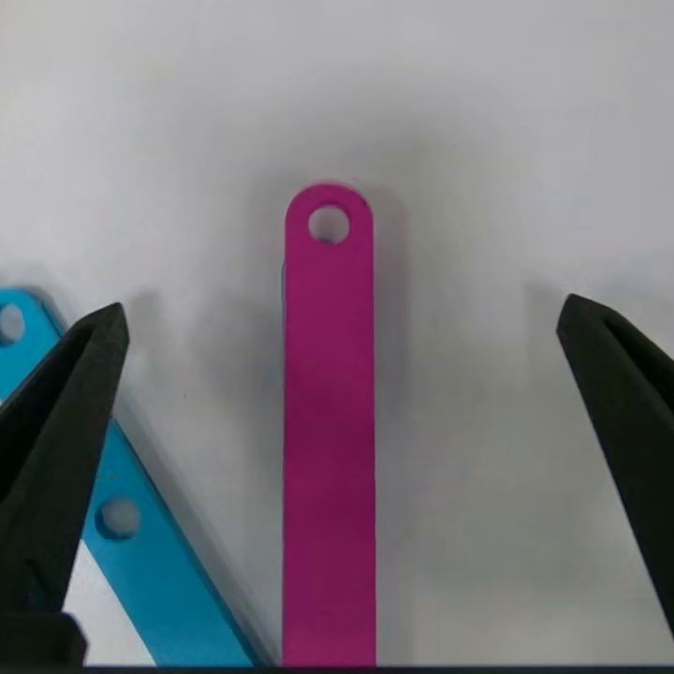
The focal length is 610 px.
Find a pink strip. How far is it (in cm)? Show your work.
Location: (327, 270)
Edges: (285, 425), (373, 425)
Apparent size = 373 - 285 = 88 px
Real size ≈ 1.9 cm
Distance = focal length × real size / apparent size = 610 × 1.9 / 88 = 13.2 cm
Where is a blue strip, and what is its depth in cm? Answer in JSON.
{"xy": [168, 597], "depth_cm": 13.3}
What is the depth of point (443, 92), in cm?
15.5
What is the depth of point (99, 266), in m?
0.148
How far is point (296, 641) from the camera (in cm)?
12.8
